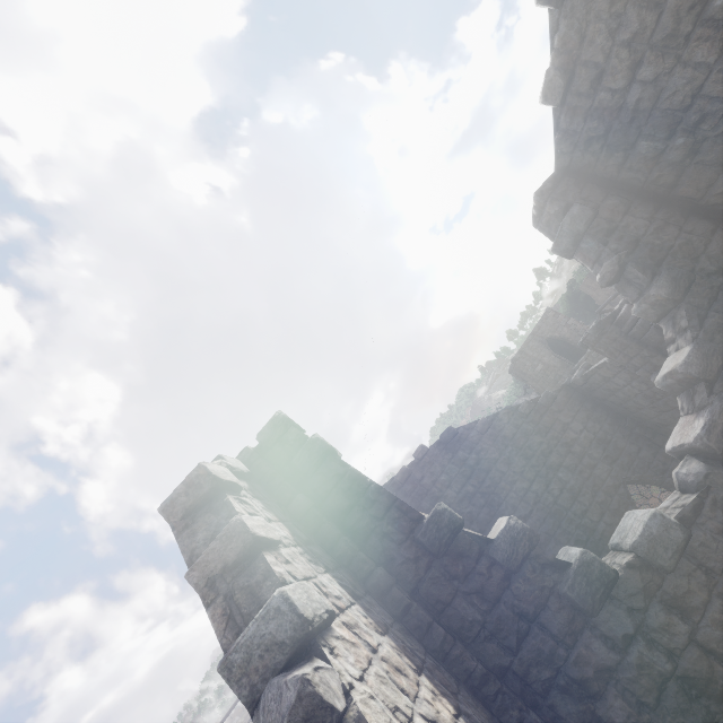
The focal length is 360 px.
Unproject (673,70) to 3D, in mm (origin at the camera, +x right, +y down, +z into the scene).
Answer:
(4749, -4423, 5496)

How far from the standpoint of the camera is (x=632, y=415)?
13.5m

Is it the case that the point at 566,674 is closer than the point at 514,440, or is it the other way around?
the point at 566,674

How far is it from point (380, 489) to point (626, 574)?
11.4 ft

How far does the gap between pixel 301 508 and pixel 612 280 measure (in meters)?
7.05

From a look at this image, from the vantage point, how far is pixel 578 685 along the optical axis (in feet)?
14.7

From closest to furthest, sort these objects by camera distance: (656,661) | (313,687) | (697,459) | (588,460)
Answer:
(313,687) < (656,661) < (697,459) < (588,460)

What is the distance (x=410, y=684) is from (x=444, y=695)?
664 millimetres

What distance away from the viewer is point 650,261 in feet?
21.6

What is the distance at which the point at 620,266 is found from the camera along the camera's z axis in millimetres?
6734

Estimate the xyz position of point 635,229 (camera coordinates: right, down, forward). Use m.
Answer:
(5.23, -2.51, 6.90)

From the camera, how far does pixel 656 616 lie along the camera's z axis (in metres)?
4.58

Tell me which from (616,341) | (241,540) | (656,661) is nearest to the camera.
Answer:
(241,540)

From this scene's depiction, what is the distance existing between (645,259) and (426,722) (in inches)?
301

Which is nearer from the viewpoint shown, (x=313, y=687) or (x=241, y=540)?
(x=313, y=687)

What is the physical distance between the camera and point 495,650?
480 cm

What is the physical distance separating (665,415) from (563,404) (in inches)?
127

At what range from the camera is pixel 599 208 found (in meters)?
7.27

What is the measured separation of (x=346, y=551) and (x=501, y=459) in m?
10.6

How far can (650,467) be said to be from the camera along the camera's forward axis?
1316 centimetres

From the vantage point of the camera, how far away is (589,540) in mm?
12633

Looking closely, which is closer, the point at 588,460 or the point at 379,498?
the point at 379,498

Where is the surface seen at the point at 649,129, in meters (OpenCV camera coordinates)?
(4.98, -4.02, 6.26)
